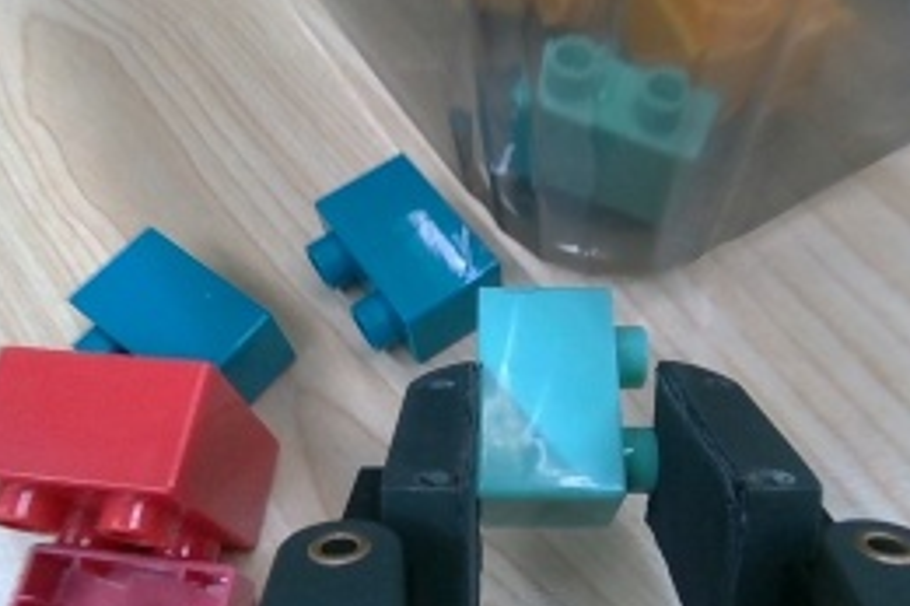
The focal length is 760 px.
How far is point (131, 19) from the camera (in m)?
0.18
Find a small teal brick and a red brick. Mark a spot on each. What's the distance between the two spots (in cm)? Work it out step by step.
Small teal brick: at (551, 411), depth ~ 9.3 cm
Red brick: at (117, 443), depth ~ 9.9 cm
Gap in the image plane ~ 5.7 cm
Depth gap = 9.9 - 9.3 = 0.6 cm
Straight-line distance = sqrt(gap in the image plane**2 + depth gap**2) = sqrt(5.7**2 + 0.6**2) = 5.7 cm
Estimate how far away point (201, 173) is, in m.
0.16
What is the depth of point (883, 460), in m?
0.13
